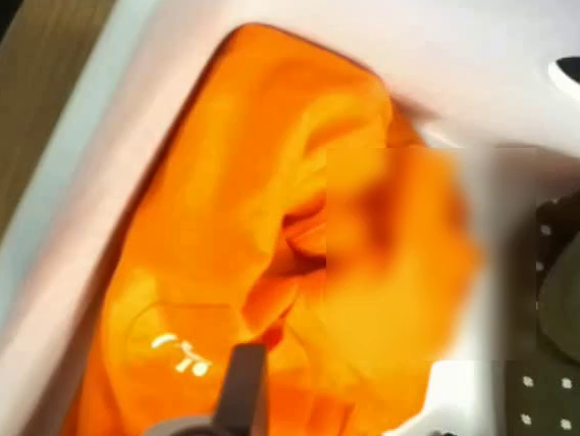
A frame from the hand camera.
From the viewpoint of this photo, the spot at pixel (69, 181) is 11.7 centimetres away.
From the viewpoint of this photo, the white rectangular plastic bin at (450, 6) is 18.2 centimetres away.
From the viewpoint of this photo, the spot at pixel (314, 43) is 23.7 centimetres away.
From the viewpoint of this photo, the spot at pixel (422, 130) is 27.9 centimetres away.
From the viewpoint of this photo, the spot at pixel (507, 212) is 28.0 centimetres away.
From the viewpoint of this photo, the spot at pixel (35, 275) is 12.0 centimetres away.
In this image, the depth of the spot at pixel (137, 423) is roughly 21.1 centimetres.
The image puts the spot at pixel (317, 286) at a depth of 23.7 centimetres.
